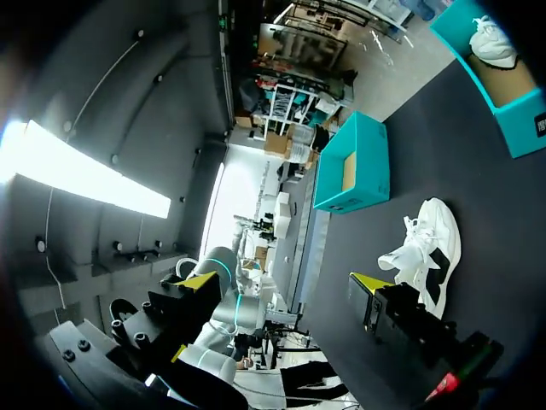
Q1. Depth of the surface at x=211, y=155 from the viewer?
A. 6.68 m
B. 4.74 m
A1. B

Q2. What distance separates the surface at x=185, y=203 from the camera?
A. 2.89 m
B. 4.46 m
A2. B

Q3. Which sits further from the lens, the surface at x=326, y=269 or the surface at x=405, y=191?
A. the surface at x=405, y=191
B. the surface at x=326, y=269
A3. B

Q4. Would the surface at x=232, y=196 be farther from the viewpoint than the surface at x=282, y=120?
A. No
B. Yes
A4. B

Q5. i need the depth for the surface at x=186, y=158
A. 3.98 m
B. 1.93 m
C. 8.24 m
A5. A

Q6. Measure how far the surface at x=211, y=155 and the surface at x=186, y=158 are from each other.
A. 0.89 m
B. 1.81 m
A6. A

